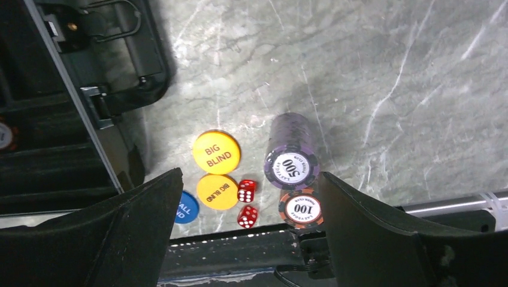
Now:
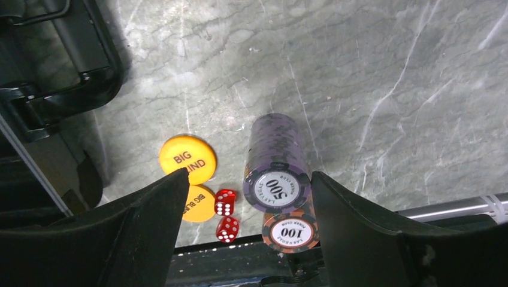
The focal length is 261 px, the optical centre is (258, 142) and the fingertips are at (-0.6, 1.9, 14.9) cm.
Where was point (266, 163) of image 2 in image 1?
[282, 146]
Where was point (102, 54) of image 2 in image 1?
[157, 62]
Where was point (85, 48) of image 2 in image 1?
[145, 58]
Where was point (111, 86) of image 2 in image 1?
[159, 89]
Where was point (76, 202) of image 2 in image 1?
[126, 183]
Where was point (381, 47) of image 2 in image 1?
[379, 58]
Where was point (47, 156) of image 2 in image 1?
[108, 142]
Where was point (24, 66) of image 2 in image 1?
[98, 72]
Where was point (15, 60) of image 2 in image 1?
[94, 67]
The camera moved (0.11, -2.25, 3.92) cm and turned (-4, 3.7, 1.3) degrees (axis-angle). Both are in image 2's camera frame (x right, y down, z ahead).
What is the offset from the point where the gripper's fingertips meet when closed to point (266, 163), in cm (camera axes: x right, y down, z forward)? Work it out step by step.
In image 1: (282, 146)
Lens distortion: small
Without the rotation = (282, 146) rotated by (4, -3.7, -1.3) degrees = (265, 127)
Shift in y = 127 − 163 = -36 px
Pixels from centre = 127 − 142 = -15 px
Depth = (focal length × move down − pixels from centre × move ahead) / shift = (261 × (-2.25) − (-15) × 3.92) / (-36) = (-587.25 − (-58.8)) / (-36) = -528.45 / (-36) = 14.7 cm
Right of the camera = (x − centre x) × depth / focal length = (266 − 258) × 14.7 / 261 = 0.5 cm
Down from the camera = (y − centre y) × depth / focal length = (163 − 142) × 14.7 / 261 = 1.2 cm
From the fingertips = (right, down, depth) − fingertips = (0.5, 1.2, 14.7) − (-0.6, 1.9, 14.9) = (1.1, -0.7, -0.2) cm
If I closed now, would that point be between the fingertips? yes
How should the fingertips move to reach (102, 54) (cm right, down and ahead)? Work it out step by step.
In image 1: (157, 62)
Lens distortion: small
Without the rotation = (157, 62) rotated by (4, -3.7, -1.3) degrees = (132, 42)
Shift in x = 132 − 102 = 30 px
Pixels from centre = 132 − 258 = -126 px
Depth = (focal length × move right − pixels from centre × move ahead) / shift = (261 × 0.11 − (-126) × 3.92) / 30 = (28.71 − (-493.92)) / 30 = 522.63 / 30 = 17.4 cm
Right of the camera ≈ -10.5 cm
Down from the camera ≈ -6.0 cm
From the fingertips = (right, down, depth) − fingertips = (-10.5, -6.0, 17.4) − (-0.6, 1.9, 14.9) = (-9.9, -7.9, 2.5) cm
If I closed now, would that point be between the fingertips? no
